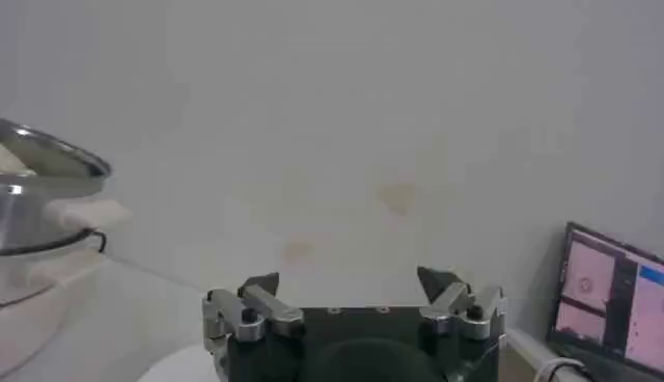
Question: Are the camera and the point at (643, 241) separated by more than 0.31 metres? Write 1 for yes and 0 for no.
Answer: 1

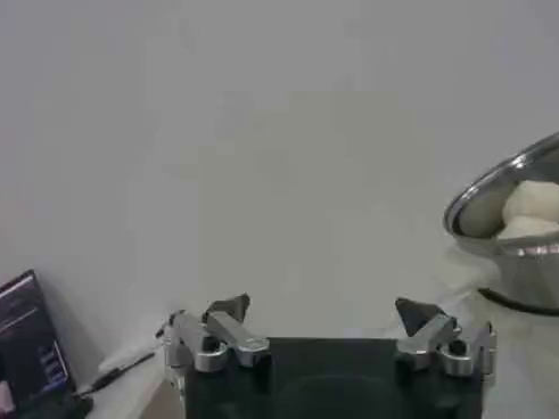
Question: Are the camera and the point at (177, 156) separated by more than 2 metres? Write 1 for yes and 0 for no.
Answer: 0

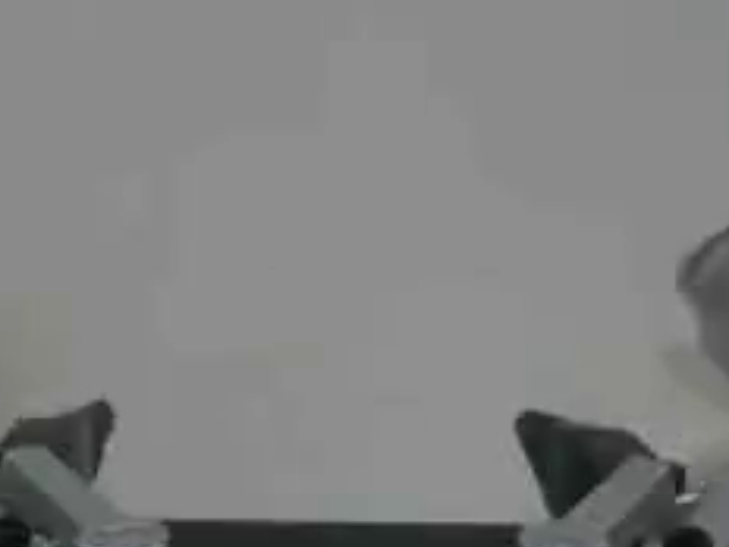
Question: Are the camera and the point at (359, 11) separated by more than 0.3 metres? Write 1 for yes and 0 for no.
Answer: 1

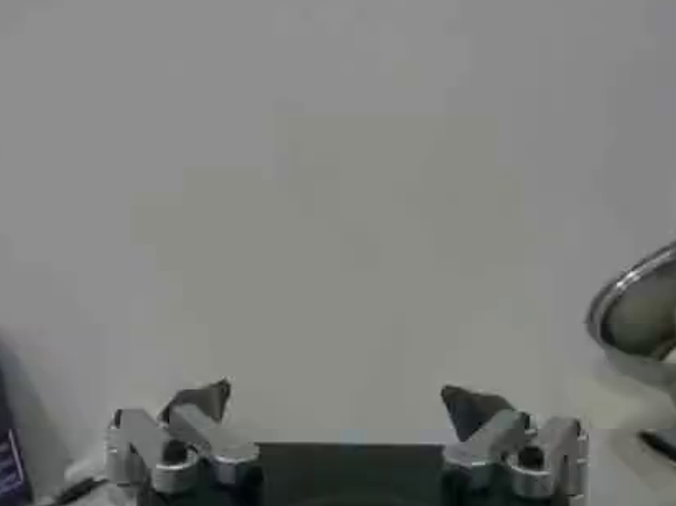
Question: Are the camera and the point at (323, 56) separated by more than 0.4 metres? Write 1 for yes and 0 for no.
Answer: 1

